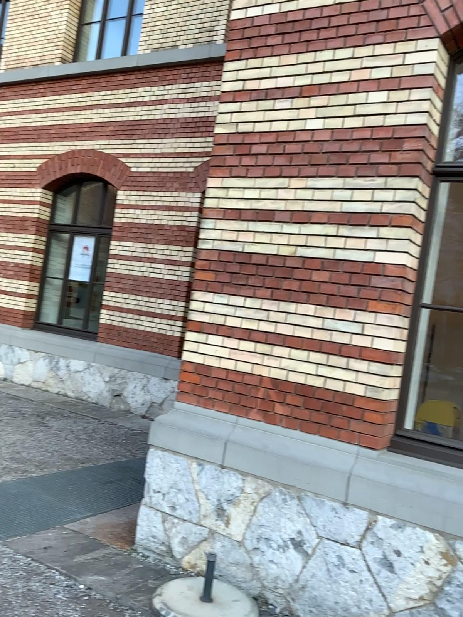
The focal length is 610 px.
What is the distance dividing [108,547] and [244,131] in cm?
288

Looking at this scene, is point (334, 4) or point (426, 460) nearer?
point (426, 460)

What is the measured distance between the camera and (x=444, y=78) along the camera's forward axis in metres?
3.59

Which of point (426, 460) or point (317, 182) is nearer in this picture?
point (426, 460)

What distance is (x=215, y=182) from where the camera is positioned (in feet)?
13.8

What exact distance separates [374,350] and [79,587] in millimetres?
2143

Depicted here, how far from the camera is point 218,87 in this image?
4.26 metres

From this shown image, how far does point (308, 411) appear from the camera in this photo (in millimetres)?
3662

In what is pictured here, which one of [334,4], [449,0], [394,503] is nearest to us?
[394,503]

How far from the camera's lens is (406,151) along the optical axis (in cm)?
351

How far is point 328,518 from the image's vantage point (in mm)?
3416

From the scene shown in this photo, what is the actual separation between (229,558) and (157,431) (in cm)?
93

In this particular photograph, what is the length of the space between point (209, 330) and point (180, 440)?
741mm

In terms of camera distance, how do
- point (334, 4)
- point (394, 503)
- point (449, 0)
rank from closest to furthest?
point (394, 503) → point (449, 0) → point (334, 4)

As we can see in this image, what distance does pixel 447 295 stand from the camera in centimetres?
404

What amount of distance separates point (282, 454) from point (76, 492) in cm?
218

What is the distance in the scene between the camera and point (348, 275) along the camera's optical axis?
3.59 m

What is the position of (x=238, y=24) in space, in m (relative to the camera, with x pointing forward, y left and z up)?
(4.21, -0.05, 1.94)

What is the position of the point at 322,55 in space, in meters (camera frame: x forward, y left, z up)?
(3.82, -0.57, 1.57)

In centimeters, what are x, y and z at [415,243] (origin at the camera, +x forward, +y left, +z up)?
(342, -103, 36)

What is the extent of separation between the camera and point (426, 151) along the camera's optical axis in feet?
11.5

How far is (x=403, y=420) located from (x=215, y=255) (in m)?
1.61
